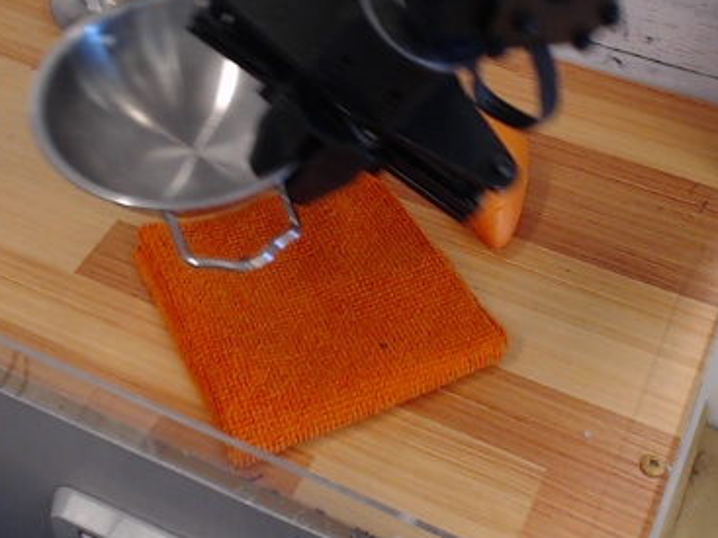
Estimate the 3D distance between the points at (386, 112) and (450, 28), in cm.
4.9
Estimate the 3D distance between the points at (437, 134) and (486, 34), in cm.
6.5
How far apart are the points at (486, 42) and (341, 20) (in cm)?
7.1
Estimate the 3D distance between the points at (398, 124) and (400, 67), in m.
0.028
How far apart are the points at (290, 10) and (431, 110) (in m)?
0.049
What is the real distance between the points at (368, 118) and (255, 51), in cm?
4.2
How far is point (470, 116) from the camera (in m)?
0.343
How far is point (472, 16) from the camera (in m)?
0.279
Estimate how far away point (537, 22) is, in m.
0.271
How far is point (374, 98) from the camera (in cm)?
32.4
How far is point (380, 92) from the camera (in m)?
0.321
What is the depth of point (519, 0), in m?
0.257
